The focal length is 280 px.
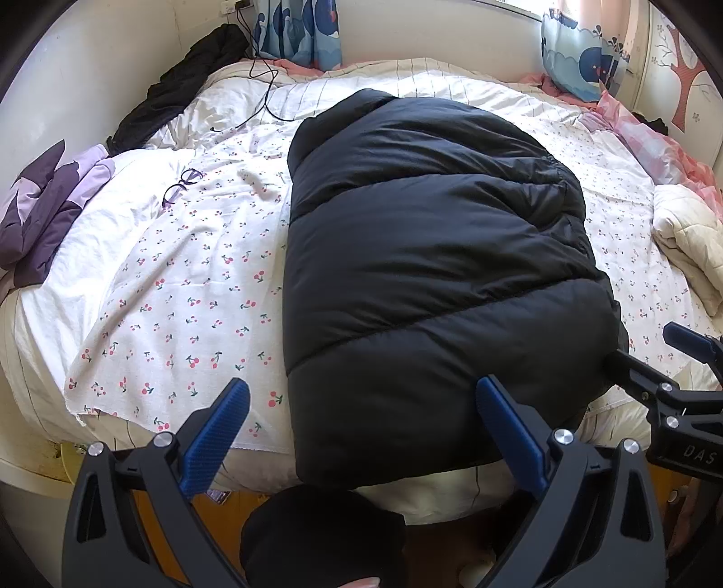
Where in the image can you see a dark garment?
[181, 86]

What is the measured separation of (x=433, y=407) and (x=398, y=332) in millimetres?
38

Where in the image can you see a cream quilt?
(687, 240)

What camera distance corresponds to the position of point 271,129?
0.587 meters

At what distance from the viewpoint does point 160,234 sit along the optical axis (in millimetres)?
343

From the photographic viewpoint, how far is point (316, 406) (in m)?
0.128

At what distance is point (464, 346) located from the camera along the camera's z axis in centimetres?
11.7

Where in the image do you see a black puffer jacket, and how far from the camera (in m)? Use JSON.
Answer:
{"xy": [429, 253], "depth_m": 0.135}

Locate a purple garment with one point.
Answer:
[41,213]

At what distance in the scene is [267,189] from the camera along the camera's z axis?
1.349 feet

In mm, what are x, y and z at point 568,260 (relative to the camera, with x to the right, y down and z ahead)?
(118, -24, 126)

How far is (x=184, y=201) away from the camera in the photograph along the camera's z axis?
0.403 meters

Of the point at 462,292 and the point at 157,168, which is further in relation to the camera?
the point at 157,168

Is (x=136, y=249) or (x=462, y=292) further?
(x=136, y=249)

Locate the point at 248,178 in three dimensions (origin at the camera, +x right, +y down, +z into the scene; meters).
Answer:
(-0.208, -0.225, 0.440)

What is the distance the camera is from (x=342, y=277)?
146mm

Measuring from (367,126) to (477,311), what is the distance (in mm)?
181

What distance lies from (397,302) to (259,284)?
0.736ft

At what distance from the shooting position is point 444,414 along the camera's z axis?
112 mm

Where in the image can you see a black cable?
(267, 91)

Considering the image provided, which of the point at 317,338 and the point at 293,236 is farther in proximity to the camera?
the point at 293,236

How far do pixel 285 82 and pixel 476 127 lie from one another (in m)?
0.862
